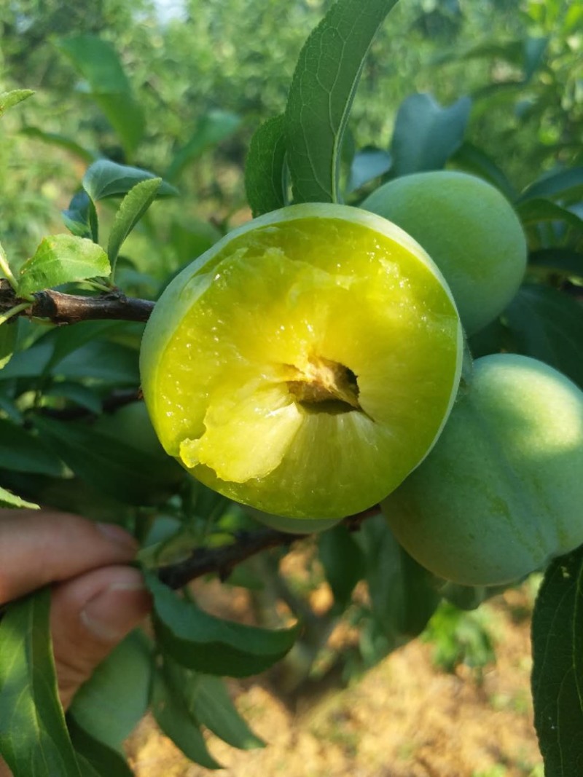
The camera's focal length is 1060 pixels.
How far from the camera would you say the spot at pixel (304,341) is?
0.170 m
in the picture how much farther away the green leaf near (213,638) is than the green plum near (304,362)
0.047 m
Can you tell if the spot at pixel (485,301) is more than 0.08 m away from the camera? Answer yes or no.
Yes
